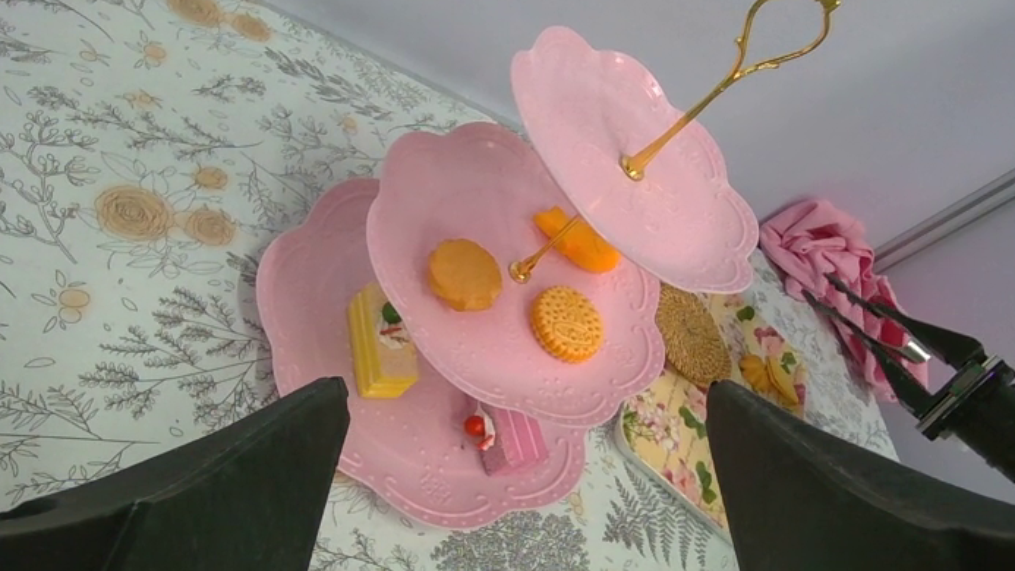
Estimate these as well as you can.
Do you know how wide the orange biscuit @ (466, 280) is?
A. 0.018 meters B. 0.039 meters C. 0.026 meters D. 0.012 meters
B. 0.039 meters
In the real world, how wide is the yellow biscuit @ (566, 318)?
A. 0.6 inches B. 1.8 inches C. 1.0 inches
B. 1.8 inches
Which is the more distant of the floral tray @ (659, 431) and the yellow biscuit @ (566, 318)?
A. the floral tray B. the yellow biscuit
A. the floral tray
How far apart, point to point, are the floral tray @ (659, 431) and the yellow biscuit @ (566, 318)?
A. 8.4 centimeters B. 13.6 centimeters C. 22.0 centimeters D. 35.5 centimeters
C. 22.0 centimeters
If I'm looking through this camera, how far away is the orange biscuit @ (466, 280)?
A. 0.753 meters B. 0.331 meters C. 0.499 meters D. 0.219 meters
B. 0.331 meters
